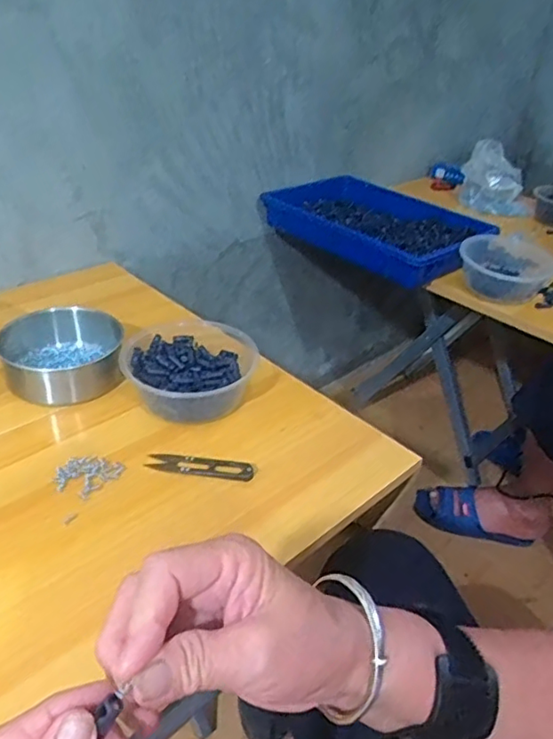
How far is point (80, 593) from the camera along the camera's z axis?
0.439 m

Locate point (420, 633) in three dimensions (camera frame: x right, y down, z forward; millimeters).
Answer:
(67, 123, 274)

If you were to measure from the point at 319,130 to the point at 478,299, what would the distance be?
1.377 ft

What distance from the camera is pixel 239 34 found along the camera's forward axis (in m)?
0.835

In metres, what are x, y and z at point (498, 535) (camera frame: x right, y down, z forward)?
(0.392, 0.293, 1.040)

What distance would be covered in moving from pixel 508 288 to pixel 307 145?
0.440 m

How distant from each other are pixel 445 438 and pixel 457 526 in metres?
0.272

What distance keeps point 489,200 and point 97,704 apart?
1.012 meters

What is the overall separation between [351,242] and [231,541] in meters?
0.687

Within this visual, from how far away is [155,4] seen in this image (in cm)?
74.4

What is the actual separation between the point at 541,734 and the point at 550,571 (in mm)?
829

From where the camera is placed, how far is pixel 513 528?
1.018m

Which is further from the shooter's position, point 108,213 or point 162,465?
point 108,213

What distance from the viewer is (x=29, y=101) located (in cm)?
71.4

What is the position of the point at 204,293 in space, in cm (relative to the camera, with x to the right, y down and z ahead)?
(-12.7, -13.4, 103.5)

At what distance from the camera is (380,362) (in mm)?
1373

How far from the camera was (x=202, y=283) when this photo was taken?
40.19 inches

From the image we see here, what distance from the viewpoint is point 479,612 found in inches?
38.19

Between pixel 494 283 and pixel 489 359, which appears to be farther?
pixel 489 359

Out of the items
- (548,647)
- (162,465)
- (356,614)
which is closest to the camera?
(356,614)

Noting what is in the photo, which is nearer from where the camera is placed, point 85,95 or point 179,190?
point 85,95

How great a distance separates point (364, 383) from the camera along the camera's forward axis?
1357mm

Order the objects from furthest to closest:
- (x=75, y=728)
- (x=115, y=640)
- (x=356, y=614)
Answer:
(x=356, y=614) > (x=115, y=640) > (x=75, y=728)
